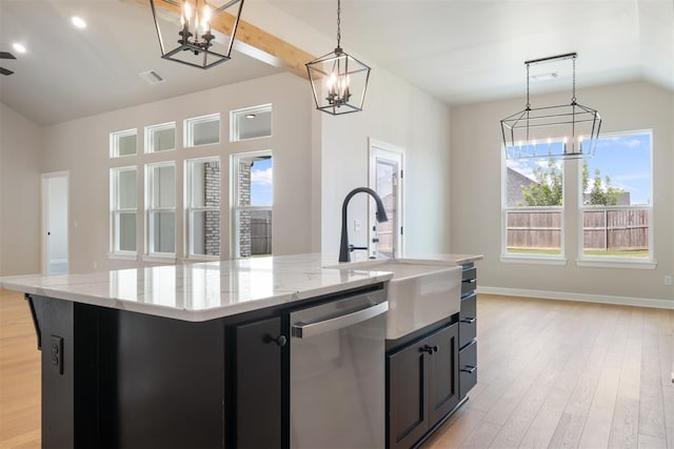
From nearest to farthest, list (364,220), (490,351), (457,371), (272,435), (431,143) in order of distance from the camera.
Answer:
1. (272,435)
2. (457,371)
3. (490,351)
4. (364,220)
5. (431,143)

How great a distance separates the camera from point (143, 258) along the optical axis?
7031mm

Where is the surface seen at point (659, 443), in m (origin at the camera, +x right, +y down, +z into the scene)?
(1.65, 1.12, 2.31)

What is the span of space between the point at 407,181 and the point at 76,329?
5.32 metres

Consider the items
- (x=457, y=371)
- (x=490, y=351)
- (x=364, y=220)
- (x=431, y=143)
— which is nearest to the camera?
(x=457, y=371)

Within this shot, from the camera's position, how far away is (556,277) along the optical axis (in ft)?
22.1

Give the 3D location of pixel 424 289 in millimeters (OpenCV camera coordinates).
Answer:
(411, 305, 2109)

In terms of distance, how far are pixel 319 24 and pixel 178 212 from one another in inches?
137

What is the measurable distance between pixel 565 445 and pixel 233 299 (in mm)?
2015

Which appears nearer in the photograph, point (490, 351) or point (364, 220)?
point (490, 351)

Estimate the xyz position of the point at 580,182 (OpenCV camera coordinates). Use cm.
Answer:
(356, -62, 660)

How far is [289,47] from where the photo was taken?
437 centimetres

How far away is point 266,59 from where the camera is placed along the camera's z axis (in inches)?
168

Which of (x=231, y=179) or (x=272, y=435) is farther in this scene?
(x=231, y=179)

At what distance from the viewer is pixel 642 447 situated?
2268mm

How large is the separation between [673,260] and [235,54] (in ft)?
20.2

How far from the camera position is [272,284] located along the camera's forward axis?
1.55 metres

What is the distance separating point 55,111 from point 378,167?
5892 mm

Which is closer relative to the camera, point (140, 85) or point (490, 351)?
point (490, 351)

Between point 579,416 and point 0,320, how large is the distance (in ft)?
19.5

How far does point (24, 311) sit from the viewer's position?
5.77 meters

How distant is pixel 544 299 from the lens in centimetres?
670

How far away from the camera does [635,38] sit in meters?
4.80
